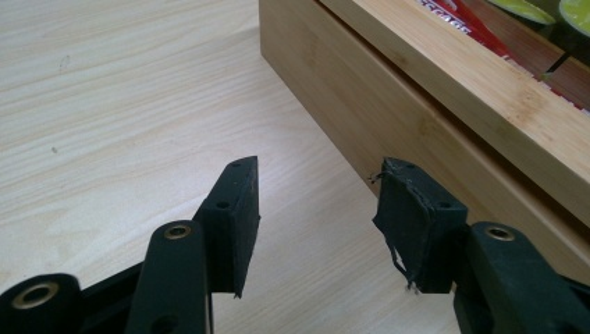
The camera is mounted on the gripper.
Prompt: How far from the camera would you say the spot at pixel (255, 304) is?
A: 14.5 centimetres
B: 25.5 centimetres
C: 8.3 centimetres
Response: A: 14.5 centimetres

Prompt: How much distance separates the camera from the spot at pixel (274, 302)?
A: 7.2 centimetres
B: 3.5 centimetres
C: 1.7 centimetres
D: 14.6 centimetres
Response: D: 14.6 centimetres

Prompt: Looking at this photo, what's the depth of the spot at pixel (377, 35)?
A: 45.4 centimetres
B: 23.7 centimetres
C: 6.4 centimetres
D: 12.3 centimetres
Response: D: 12.3 centimetres

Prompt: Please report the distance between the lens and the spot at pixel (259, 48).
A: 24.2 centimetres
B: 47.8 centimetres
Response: A: 24.2 centimetres

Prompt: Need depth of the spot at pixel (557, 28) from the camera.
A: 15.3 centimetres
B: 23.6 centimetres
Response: A: 15.3 centimetres

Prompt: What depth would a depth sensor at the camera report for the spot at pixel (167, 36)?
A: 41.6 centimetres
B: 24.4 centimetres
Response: B: 24.4 centimetres

